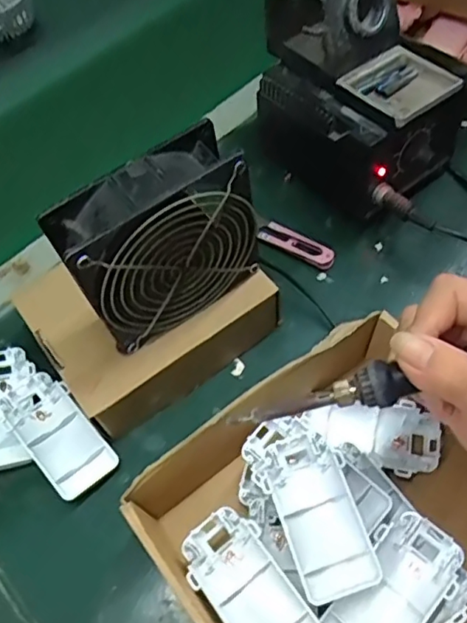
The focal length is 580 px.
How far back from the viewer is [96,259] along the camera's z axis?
0.321 meters

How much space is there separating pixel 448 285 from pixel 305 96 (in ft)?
0.926

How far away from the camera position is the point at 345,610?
34.2cm

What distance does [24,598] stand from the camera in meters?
0.376

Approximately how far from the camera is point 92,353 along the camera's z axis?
405 mm

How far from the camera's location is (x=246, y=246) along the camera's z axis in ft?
1.304

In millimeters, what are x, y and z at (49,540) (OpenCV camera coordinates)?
(-126, 156, 393)

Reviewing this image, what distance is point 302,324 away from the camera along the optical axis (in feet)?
1.532

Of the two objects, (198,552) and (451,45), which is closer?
(198,552)

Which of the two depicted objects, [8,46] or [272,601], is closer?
[272,601]

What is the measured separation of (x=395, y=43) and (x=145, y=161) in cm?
26.6

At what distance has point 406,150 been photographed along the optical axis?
0.479 meters

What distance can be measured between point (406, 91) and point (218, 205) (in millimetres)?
220

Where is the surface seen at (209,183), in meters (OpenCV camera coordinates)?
(-0.014, -0.075, 0.338)

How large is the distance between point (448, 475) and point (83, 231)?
0.298 metres

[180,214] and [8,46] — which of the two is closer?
[180,214]

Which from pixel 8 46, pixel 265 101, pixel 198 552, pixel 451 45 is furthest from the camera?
pixel 8 46

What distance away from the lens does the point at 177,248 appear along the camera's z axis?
1.171ft

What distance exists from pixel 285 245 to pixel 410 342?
256 mm

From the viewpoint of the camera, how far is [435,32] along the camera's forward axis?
2.125 feet

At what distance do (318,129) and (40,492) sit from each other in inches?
14.12

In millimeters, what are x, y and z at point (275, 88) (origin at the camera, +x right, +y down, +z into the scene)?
(37, -197, 512)

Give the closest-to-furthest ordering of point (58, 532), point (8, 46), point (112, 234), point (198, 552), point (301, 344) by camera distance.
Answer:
point (112, 234) < point (198, 552) < point (58, 532) < point (301, 344) < point (8, 46)
